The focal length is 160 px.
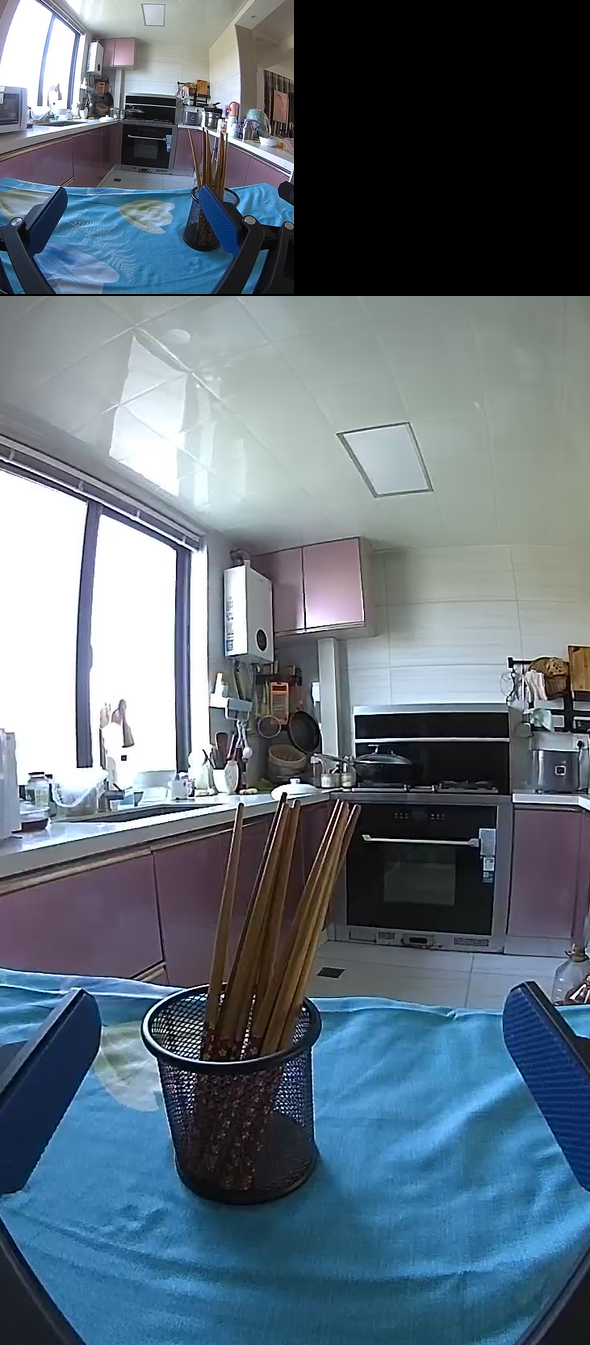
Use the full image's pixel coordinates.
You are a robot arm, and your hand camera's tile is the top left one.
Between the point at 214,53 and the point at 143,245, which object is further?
the point at 214,53

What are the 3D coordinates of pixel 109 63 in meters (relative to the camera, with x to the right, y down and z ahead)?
(-0.653, -1.484, 2.575)

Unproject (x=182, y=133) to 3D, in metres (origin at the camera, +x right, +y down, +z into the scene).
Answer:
(0.548, -0.199, 2.449)

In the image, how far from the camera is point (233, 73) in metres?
1.76

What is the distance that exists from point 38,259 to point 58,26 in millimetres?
2415

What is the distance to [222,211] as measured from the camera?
84mm

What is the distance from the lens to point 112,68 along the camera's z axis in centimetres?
276.8

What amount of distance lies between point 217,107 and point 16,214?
90.89 inches

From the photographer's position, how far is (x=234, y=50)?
64.03 inches

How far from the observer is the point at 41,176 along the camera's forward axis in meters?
0.75

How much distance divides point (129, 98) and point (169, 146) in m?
1.15

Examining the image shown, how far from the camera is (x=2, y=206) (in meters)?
0.24

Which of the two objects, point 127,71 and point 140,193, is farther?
point 127,71

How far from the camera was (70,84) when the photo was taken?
2182 millimetres

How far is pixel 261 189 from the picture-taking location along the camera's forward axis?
1.562 ft

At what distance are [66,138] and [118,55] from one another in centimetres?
217.7

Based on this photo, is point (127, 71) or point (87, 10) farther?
point (127, 71)
